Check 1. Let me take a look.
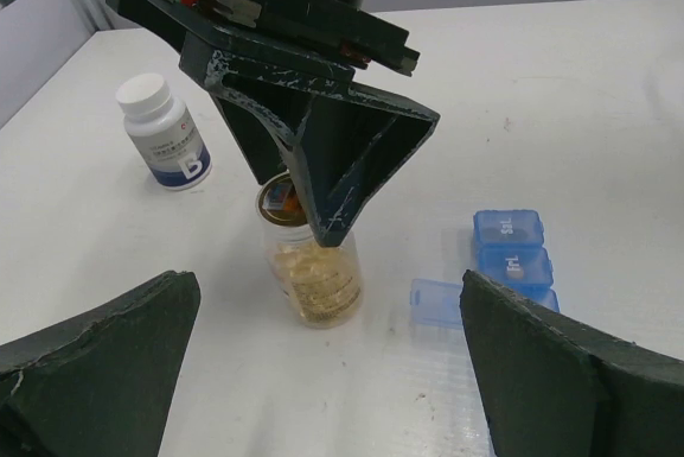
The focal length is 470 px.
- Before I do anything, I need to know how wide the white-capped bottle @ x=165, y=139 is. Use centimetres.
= 5
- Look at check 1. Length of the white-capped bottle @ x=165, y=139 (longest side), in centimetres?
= 9
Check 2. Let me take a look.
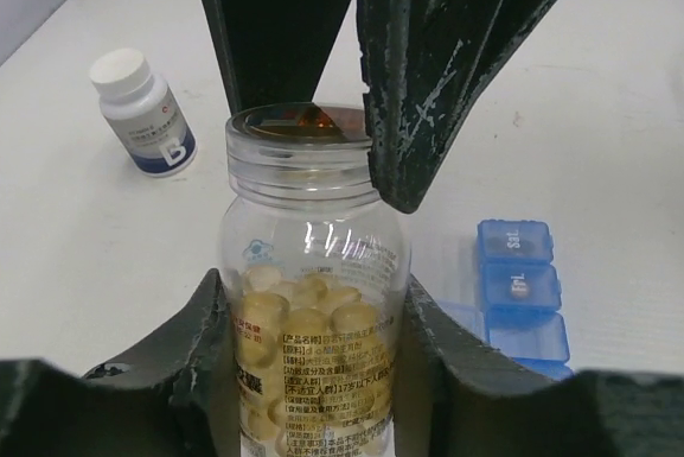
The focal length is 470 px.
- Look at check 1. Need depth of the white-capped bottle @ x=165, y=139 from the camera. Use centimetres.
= 36
